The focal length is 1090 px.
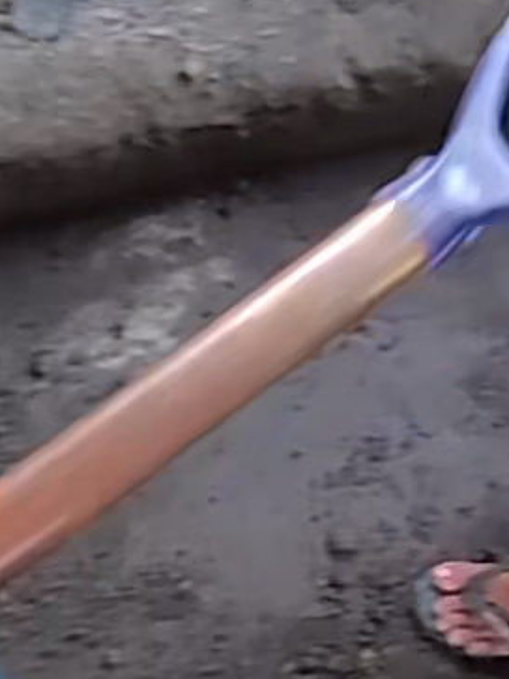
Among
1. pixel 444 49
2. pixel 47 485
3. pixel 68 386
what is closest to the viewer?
pixel 47 485

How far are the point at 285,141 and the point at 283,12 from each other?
148 millimetres

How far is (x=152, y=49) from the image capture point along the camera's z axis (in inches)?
50.75

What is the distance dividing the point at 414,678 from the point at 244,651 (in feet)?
0.676

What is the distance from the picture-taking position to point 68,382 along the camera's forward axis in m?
1.394

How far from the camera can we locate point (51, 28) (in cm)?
131.4

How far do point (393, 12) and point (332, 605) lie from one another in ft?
2.316

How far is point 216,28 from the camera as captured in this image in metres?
1.285

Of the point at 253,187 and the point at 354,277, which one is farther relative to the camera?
the point at 253,187

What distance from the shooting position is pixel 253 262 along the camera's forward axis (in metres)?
1.426

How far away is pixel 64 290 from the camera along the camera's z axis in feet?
4.655

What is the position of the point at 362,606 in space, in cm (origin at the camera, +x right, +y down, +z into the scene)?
(13.0, 32.4, 129.7)

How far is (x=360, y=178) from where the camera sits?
4.721 ft

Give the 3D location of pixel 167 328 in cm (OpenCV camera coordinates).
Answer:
(-11.0, -1.3, 139.2)

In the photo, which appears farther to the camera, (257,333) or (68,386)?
(68,386)

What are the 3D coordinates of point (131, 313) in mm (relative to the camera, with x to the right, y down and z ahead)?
(-156, -33, 1407)

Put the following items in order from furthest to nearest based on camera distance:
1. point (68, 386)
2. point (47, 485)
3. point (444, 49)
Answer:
point (68, 386) → point (444, 49) → point (47, 485)

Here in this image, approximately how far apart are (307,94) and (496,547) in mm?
588

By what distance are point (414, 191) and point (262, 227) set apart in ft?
3.171

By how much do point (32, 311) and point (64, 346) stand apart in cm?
6.3

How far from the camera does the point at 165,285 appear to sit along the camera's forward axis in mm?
1410

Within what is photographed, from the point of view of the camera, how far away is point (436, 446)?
134.0 centimetres

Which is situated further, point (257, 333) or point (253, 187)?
point (253, 187)
